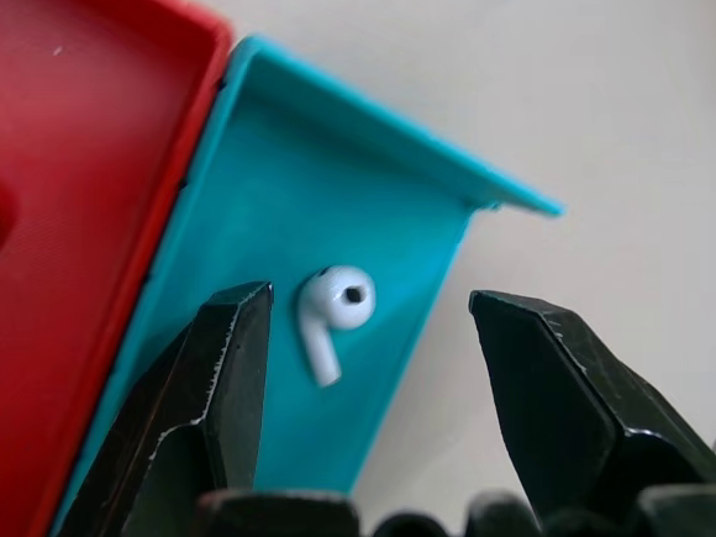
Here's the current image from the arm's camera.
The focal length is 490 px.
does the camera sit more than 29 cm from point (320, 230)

No

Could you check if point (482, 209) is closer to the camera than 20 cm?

Yes

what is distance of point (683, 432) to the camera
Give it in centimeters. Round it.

Roughly 6 cm

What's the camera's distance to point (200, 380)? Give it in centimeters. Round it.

Roughly 6 cm

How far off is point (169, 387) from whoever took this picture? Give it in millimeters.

Roughly 64 mm

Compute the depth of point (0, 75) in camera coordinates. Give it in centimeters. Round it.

Roughly 8 cm

